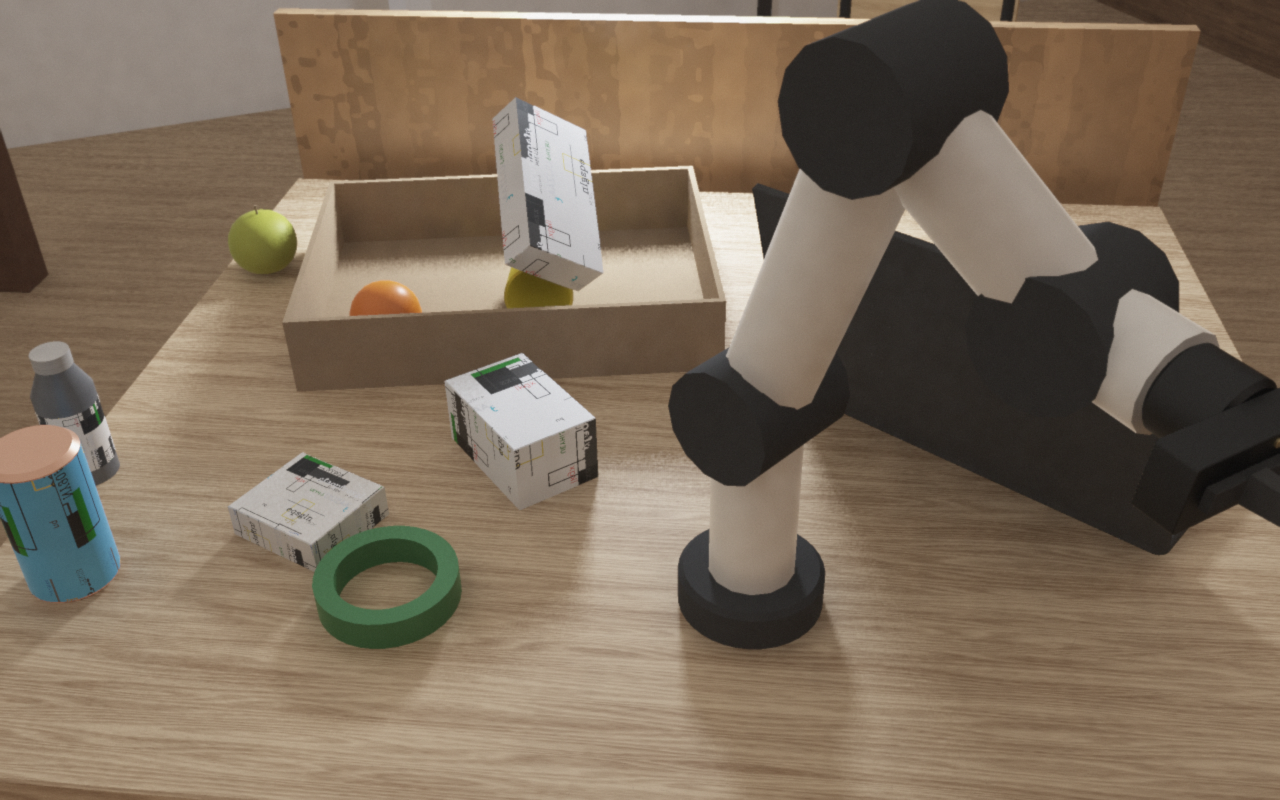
**Question:** What's the distance from my viewpoint to the point at (339,494), in centimeters? Tell me briefly.
**Answer:** It's 96.4 centimeters away.

**Question:** Which has the larger depth value, the box @ (308,510) or the point at (1218,234)? Tell me briefly.
**Answer:** Looks like the point at (1218,234).

**Question:** How far does the camera sit from the point at (122,267), in centimeters? Tell me briefly.
**Answer:** I'd estimate 326.7 centimeters.

**Question:** need distance the point at (278,788) to the bottle @ (72,406)
Measure in centimeters. Tell me briefly.
**Answer:** It's about 39.3 centimeters.

**Question:** Tell me how far into the scene the bottle @ (72,406) sits, measured from the camera. Measure in centimeters. Tell me briefly.
**Answer:** Roughly 98.2 centimeters from the viewpoint.

**Question:** Say which is nearer to the lens: the point at (302,426) or the point at (278,788). Tell me briefly.
**Answer:** I'd say the point at (278,788).

